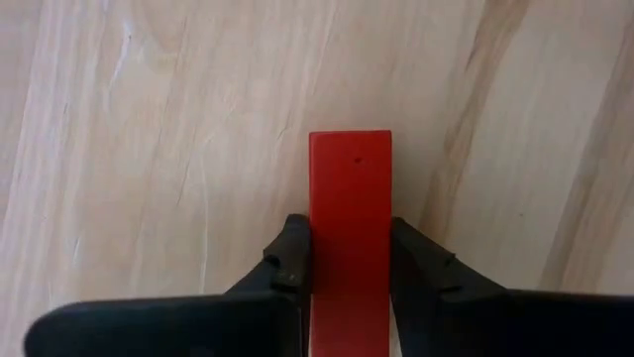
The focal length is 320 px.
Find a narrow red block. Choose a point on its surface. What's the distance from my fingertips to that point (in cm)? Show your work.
Where the fingertips would meet: at (349, 237), depth ≈ 11.0 cm
Narrow red block: at (351, 154), depth ≈ 8.6 cm
Ahead = object depth − fingertip depth = 8.6 − 11.0 = -2.4 cm
Right of the fingertips ≈ -0.2 cm
Down from the fingertips ≈ -2.6 cm
Straight-line distance = √(ahead² + right² + down²) = √((-2.4)² + (-0.2)² + (-2.6)²) = 3.5 cm
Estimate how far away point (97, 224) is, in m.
0.103
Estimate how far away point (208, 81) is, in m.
0.097
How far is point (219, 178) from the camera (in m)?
0.101
